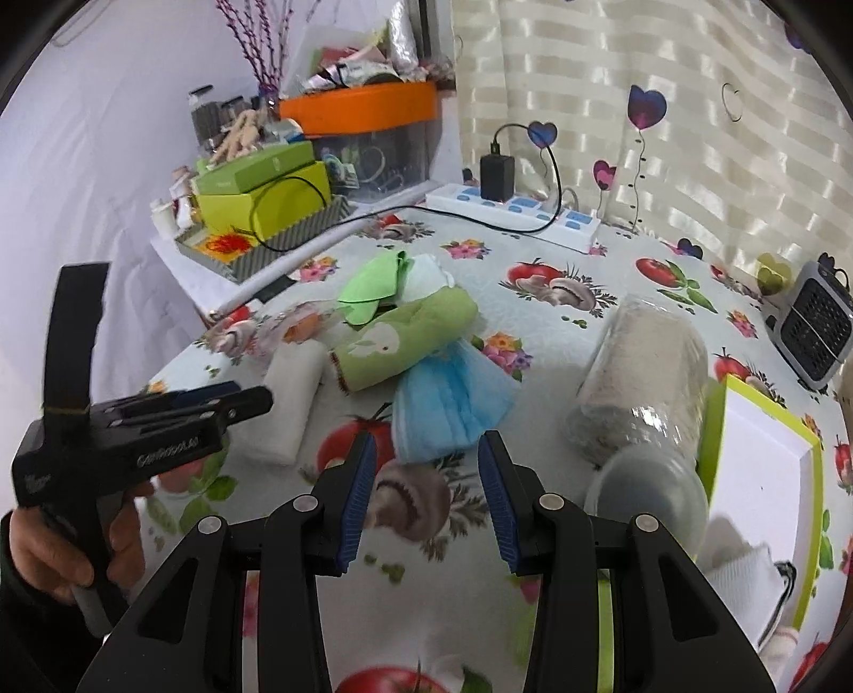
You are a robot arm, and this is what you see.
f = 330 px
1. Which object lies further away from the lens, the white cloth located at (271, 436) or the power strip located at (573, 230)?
the power strip
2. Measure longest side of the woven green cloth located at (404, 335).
approximately 0.106 m
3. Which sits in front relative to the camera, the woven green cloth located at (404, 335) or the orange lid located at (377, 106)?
the woven green cloth
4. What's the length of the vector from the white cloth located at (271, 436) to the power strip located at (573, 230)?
approximately 0.398 m
